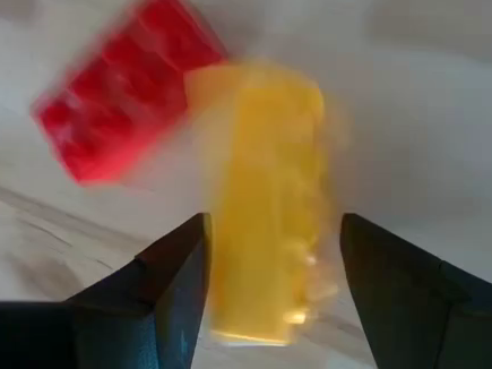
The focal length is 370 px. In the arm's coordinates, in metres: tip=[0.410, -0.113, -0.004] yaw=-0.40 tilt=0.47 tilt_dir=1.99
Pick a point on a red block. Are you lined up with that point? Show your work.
Red block: pixel (112, 109)
Spot straight below the gripper: (283, 232)
Gap right in the image ≈ -0.051 m
Gap up in the image ≈ 0.038 m
Image right, in the arm's axes = (cos(yaw), sin(yaw)) = (cos(-0.40), sin(-0.40)) = (0.921, -0.389)
Image up, in the arm's axes = (-sin(yaw), cos(yaw)) = (0.389, 0.921)
Move = gap right × image right + gap up × image up = -0.051 × (0.921, -0.389) + 0.038 × (0.389, 0.921) = (-0.032, 0.055) m
Target = tip + move = (0.410, -0.113) + (-0.032, 0.055) = (0.378, -0.058) m
Length of the move = √((-0.032)² + 0.055²) = 0.064 m
Lined up (within 0.02 m)? 0.064 ≥ 0.02, so no
